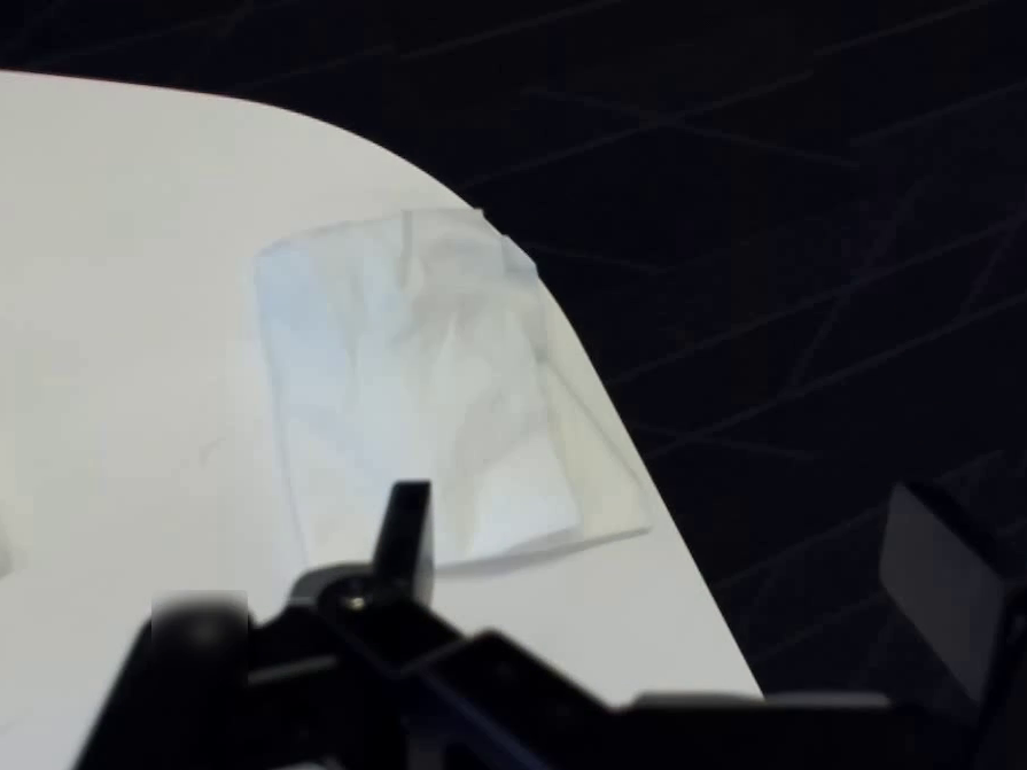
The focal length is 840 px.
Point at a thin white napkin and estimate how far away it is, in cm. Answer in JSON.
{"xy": [418, 388], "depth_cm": 28.2}
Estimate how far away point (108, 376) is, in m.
0.266
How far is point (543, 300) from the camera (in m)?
0.300
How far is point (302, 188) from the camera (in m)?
0.291
